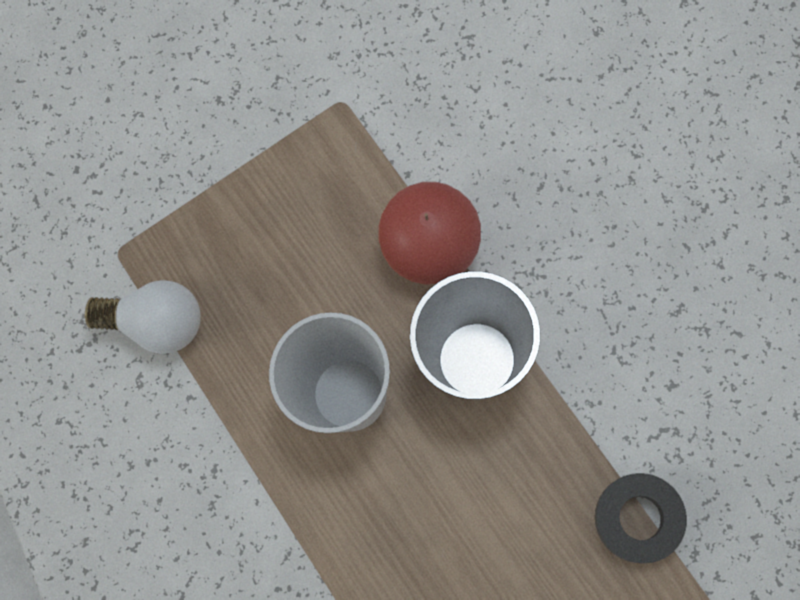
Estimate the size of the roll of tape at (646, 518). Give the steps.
True size ≈ 6.6 cm
Edge pixels: (595, 518), (686, 518)
Size in pixels = 686 − 595 = 91 px
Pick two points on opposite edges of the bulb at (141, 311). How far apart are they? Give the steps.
True size ≈ 4.8 cm
Edge pixels: (136, 290), (151, 351)
Size in pixels = √((151 − 136)² + (351 − 290)²) = 63 px
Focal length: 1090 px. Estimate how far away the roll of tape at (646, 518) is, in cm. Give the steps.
Depth = focal length × true size ÷ size in pixels = 1090 × 6.6 ÷ 91 = 79.1 cm
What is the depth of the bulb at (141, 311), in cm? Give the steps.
Depth = focal length × true size ÷ size in pixels = 1090 × 4.8 ÷ 63 = 83.0 cm
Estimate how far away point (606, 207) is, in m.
0.877
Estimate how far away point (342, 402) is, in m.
0.852
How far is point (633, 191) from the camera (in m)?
0.878
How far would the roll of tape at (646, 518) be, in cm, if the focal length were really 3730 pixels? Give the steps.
Depth = focal length × true size ÷ size in pixels = 3730 × 6.6 ÷ 91 = 270.5 cm
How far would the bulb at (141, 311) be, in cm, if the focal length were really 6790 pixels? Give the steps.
Depth = focal length × true size ÷ size in pixels = 6790 × 4.8 ÷ 63 = 517.3 cm
